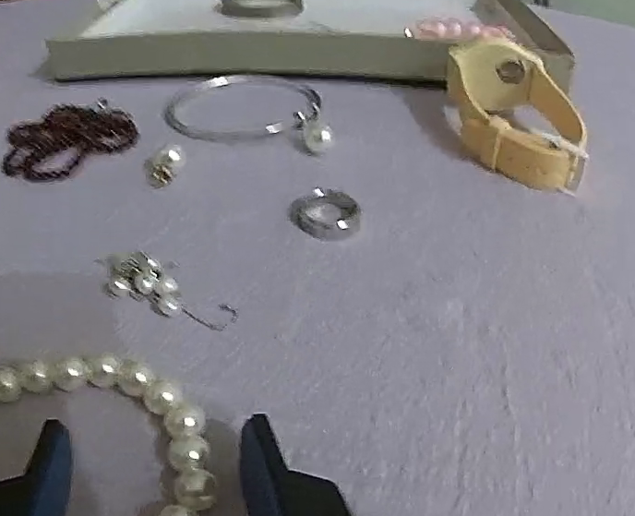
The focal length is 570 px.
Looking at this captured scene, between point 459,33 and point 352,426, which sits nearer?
point 352,426

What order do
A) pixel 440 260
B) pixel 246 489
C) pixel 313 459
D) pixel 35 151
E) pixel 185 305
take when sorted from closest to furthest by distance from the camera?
pixel 246 489, pixel 313 459, pixel 185 305, pixel 440 260, pixel 35 151

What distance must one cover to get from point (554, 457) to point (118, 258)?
146mm

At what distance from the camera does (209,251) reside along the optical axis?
185mm

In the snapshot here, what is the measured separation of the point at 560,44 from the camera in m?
0.30

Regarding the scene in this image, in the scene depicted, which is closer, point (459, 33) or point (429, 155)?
point (429, 155)

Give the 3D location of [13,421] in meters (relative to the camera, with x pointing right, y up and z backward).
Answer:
(-0.077, -0.043, -0.128)

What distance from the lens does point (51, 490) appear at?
8.9cm

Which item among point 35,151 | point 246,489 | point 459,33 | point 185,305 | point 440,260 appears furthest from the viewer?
point 459,33

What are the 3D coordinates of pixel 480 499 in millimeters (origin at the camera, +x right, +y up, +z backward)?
(41, -55, -122)

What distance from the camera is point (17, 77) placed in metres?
0.31

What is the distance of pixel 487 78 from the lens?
258mm

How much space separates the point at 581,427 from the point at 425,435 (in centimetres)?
4.6

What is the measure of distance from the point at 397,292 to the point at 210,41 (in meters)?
0.18

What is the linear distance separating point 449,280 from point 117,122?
167mm

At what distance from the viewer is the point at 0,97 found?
29.1 centimetres

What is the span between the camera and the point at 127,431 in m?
0.13

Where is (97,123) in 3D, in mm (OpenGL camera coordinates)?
(-101, 65, -249)

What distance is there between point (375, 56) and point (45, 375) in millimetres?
223

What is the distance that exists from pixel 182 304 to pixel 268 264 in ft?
0.10

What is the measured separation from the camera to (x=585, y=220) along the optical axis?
209 mm

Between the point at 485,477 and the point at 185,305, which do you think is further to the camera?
the point at 185,305

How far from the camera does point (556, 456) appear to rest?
13.2 cm
